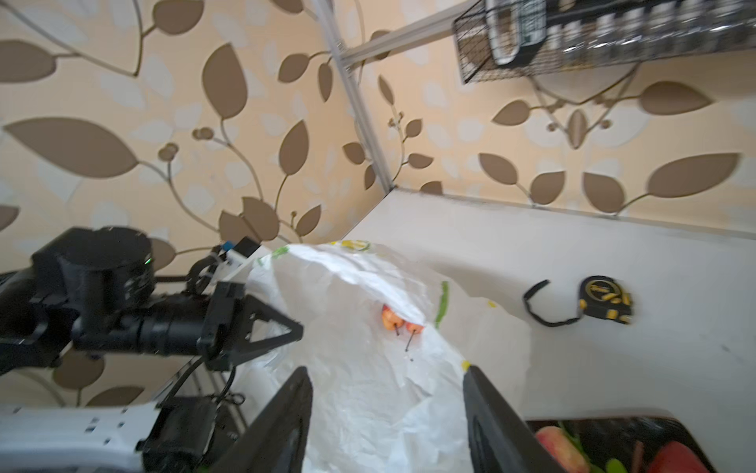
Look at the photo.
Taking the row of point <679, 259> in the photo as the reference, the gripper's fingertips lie below it.
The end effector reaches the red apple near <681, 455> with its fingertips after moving 291 millimeters right, 214 millimeters down and 73 millimeters forward.
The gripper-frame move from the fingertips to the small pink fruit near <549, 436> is 185 millimeters right, 238 millimeters down and 104 millimeters forward.
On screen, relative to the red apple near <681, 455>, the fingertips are higher.
